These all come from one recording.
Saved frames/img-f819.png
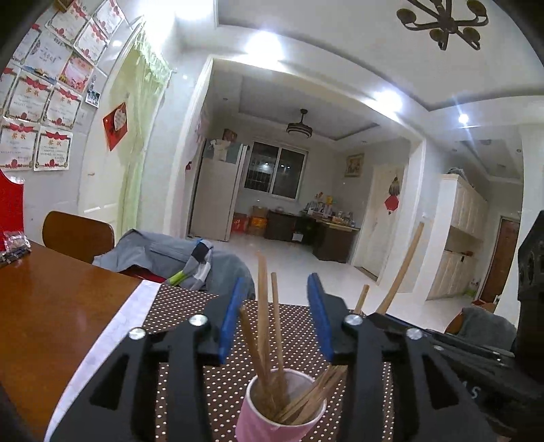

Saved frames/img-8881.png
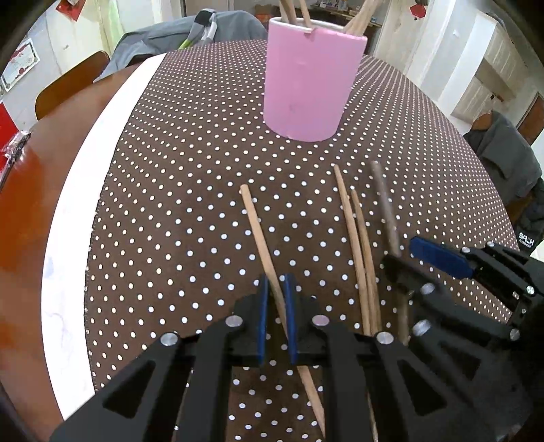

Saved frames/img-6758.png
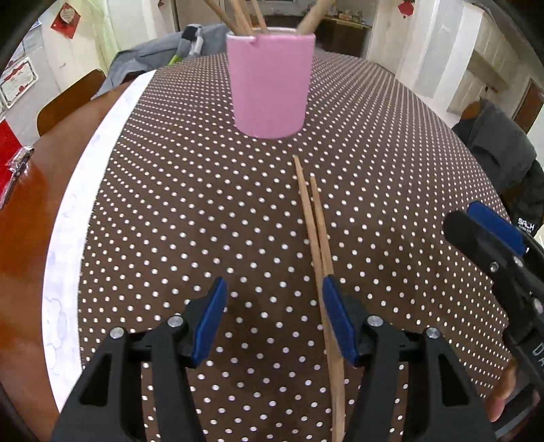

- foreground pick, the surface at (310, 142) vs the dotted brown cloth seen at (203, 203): dotted brown cloth seen at (203, 203)
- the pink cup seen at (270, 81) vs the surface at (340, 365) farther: pink cup seen at (270, 81)
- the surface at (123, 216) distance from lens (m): 0.16
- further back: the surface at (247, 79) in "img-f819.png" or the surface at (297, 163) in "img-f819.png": surface at (297, 163) in "img-f819.png"
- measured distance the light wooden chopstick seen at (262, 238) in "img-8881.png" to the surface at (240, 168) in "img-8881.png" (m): 0.07
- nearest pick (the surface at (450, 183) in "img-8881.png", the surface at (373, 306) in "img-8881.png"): surface at (373, 306) in "img-8881.png"
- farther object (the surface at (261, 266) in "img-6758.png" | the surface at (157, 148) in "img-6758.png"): surface at (157, 148) in "img-6758.png"
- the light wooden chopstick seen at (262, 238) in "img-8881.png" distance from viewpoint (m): 0.14
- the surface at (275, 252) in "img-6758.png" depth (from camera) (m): 0.15
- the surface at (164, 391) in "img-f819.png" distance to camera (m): 0.19
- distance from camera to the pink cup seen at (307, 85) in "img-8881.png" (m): 0.13
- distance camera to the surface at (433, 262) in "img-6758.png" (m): 0.14
